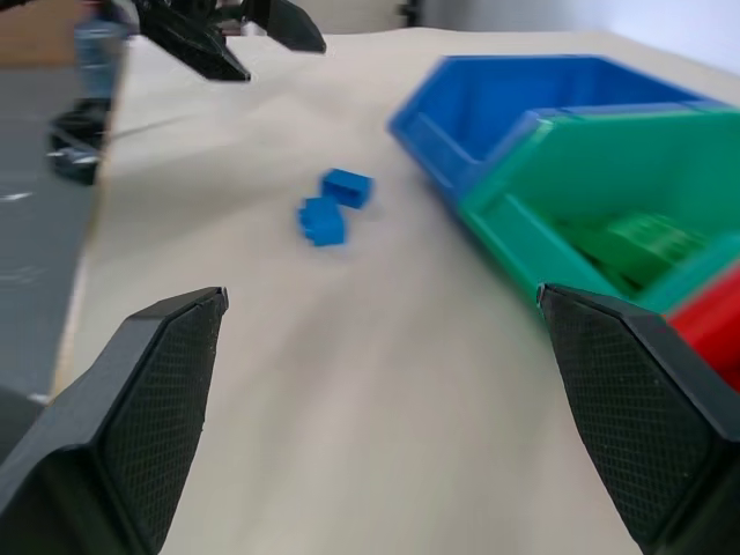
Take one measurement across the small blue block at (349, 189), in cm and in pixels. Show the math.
Real size ≈ 3.2 cm
Edges: (321, 181), (369, 195)
Apparent size = √((369 − 321)² + (195 − 181)²) = 50 px
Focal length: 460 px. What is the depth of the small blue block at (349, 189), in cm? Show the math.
Depth = focal length × real size / apparent size = 460 × 3.2 / 50 = 29.4 cm
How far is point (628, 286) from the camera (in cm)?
21.5
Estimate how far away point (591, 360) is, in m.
0.08
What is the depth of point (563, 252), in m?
0.20
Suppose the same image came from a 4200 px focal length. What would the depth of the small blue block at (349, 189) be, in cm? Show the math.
Depth = focal length × real size / apparent size = 4200 × 3.2 / 50 = 268.8 cm
